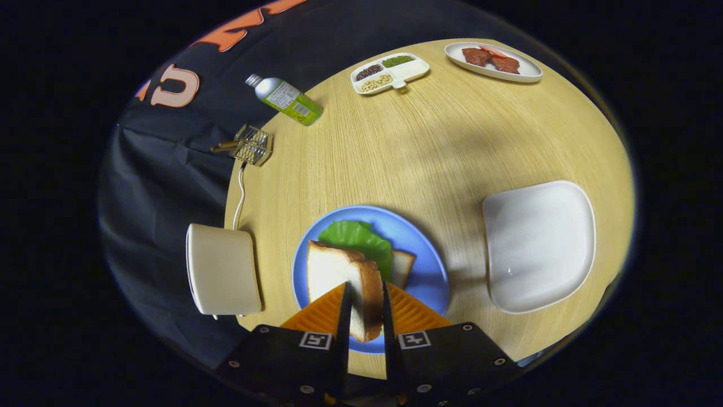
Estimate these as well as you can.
**Relative to the camera, is the spot at x=366, y=297 farther off than the spot at x=455, y=277? Answer yes or no.**
no

**What's the z-distance of the spot at x=282, y=142 from the camera? (Unit: inches)**
16.1 inches

**what is distance between the spot at x=261, y=90 and the spot at x=455, y=277
(Unit: inches)**
17.3 inches

**Tell me the distance from the viewpoint to the spot at x=258, y=109. (Unit: inches)**
23.3 inches

